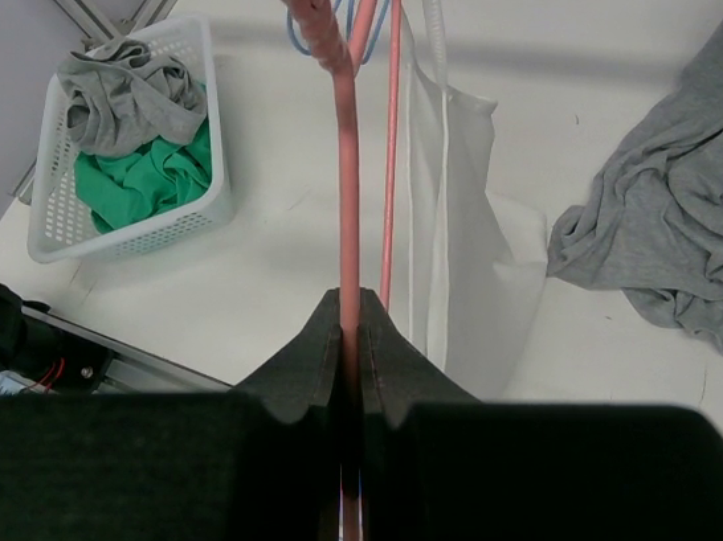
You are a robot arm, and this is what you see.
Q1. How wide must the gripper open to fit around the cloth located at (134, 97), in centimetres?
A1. 16.5 cm

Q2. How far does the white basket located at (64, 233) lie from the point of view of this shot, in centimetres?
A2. 66.3 cm

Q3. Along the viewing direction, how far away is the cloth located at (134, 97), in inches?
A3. 25.3 in

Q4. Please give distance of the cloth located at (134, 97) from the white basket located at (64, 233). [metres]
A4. 0.199 m

